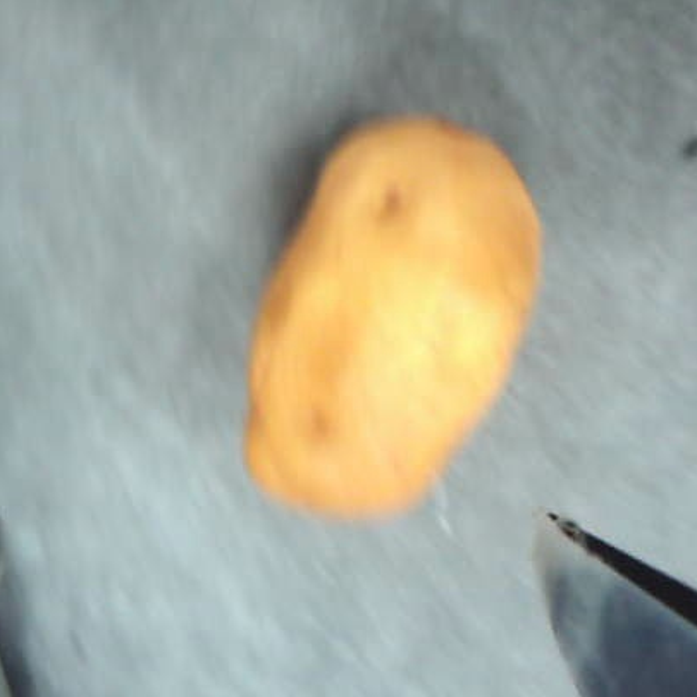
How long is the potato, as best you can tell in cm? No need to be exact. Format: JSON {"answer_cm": 10}
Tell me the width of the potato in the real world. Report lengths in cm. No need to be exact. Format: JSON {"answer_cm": 6}
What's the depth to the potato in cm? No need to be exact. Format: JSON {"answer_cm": 16}
